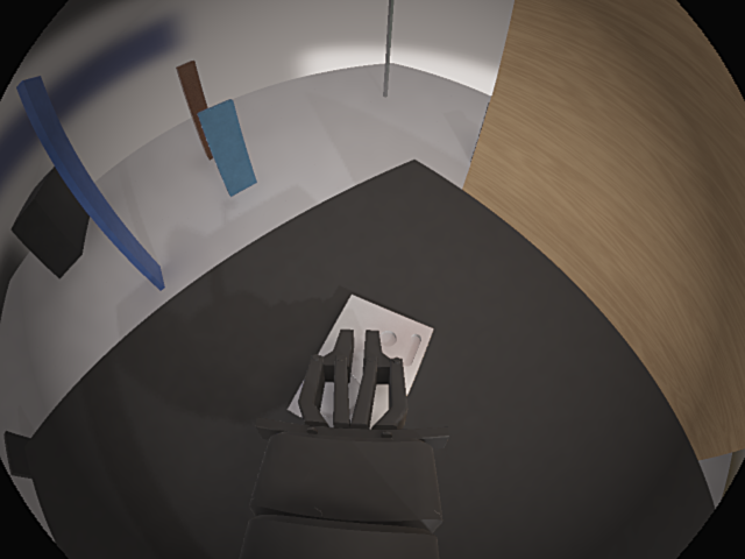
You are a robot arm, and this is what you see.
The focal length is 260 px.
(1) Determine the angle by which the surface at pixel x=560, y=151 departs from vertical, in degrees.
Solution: 0 degrees
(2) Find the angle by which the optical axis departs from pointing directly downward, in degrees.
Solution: 32 degrees
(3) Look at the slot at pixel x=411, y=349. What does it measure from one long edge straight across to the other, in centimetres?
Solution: 1 centimetre
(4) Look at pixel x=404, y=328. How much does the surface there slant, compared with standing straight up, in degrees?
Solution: 90 degrees
